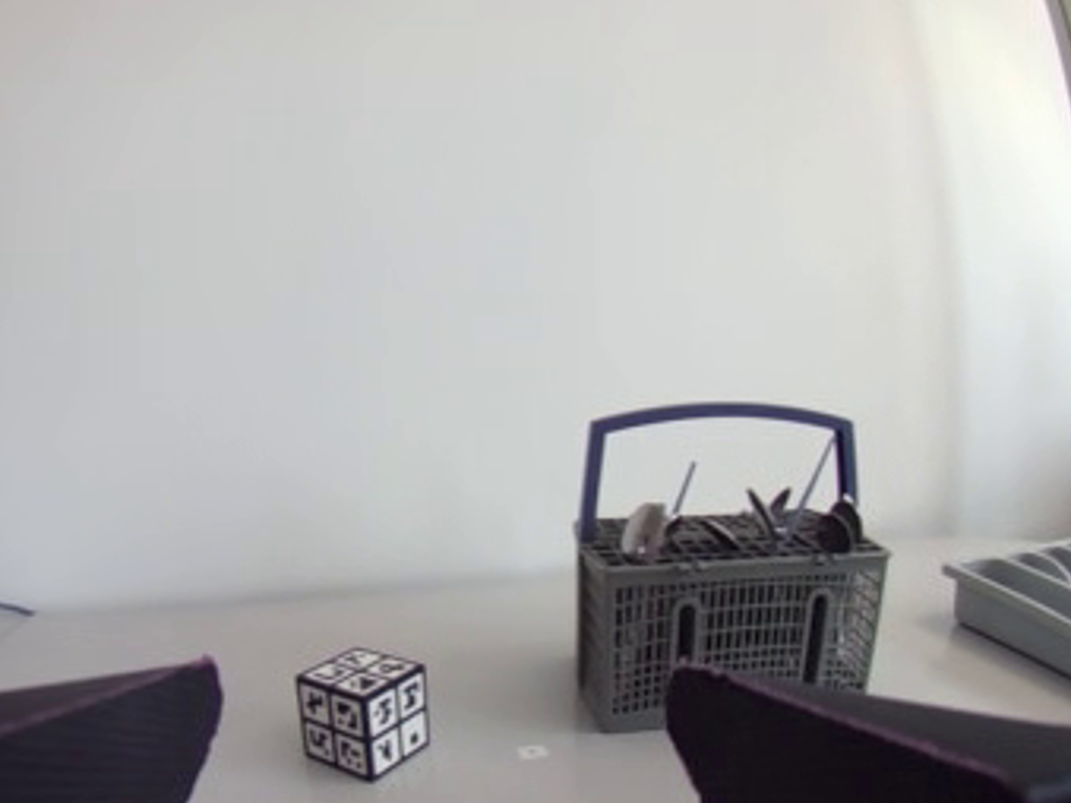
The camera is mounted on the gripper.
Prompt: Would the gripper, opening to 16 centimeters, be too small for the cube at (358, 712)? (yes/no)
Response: No

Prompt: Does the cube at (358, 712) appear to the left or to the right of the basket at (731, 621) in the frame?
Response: left

